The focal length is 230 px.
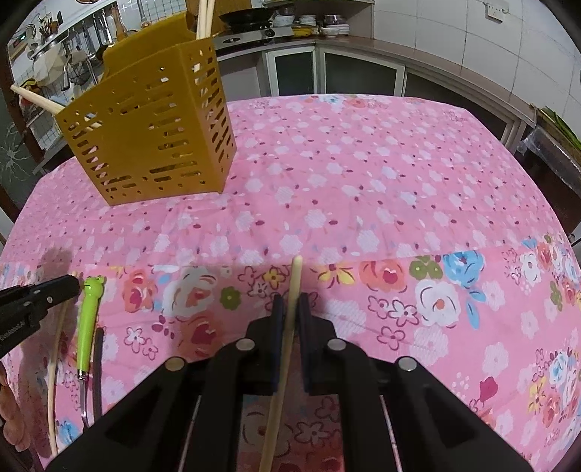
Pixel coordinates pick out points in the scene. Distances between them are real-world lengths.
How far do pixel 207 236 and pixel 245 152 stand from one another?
0.107m

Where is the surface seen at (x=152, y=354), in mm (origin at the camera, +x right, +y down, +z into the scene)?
(-88, 75, 113)

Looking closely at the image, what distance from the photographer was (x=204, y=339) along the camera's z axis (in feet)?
0.397

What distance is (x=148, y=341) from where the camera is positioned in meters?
0.118

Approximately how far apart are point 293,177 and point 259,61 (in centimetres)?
109.1

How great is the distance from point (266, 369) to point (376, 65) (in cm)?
111.9

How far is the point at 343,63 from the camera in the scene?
897mm

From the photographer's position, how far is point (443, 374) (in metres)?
0.094

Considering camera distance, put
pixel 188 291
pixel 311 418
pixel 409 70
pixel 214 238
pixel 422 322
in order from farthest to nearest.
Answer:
1. pixel 409 70
2. pixel 214 238
3. pixel 188 291
4. pixel 422 322
5. pixel 311 418

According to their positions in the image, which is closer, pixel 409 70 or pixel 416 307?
pixel 416 307

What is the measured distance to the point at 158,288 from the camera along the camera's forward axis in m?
0.141

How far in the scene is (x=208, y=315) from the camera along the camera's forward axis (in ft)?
0.425

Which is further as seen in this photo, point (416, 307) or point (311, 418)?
point (416, 307)

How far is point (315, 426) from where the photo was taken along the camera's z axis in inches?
3.49

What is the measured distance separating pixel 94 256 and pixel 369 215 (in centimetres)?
25.0

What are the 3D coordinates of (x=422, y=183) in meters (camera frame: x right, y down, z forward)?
(0.122, -0.050, 0.185)

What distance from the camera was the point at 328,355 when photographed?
0.240 ft

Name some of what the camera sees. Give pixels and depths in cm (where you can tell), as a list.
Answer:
- pink floral tablecloth (363, 181): 18.7 cm
- dark stick (98, 369)
